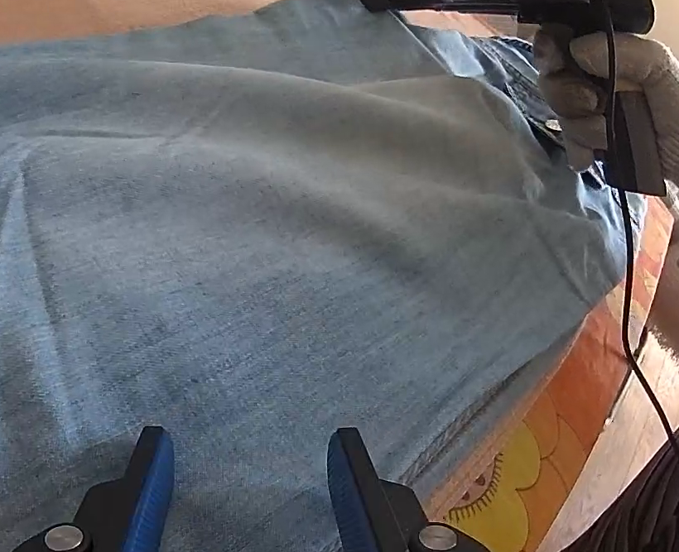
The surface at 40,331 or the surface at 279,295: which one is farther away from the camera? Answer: Depth comparison of the surface at 40,331 and the surface at 279,295: the farther is the surface at 279,295.
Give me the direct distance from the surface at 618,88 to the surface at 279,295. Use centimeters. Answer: The Euclidean distance from the surface at 618,88 to the surface at 279,295 measures 20.8 cm.
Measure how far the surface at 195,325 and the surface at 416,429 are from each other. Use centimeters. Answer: Going straight from the surface at 195,325 to the surface at 416,429 covers 7.7 cm.
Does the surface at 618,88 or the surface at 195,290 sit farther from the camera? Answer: Comparing the surface at 195,290 and the surface at 618,88, the more distant object is the surface at 618,88.
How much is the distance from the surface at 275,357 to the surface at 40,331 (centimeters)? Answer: A straight line from the surface at 275,357 to the surface at 40,331 would be 6.8 cm long.
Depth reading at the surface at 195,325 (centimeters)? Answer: The surface at 195,325 sits 14.2 cm from the camera.
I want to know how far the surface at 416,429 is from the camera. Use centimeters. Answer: The surface at 416,429 is at a depth of 15.8 cm.
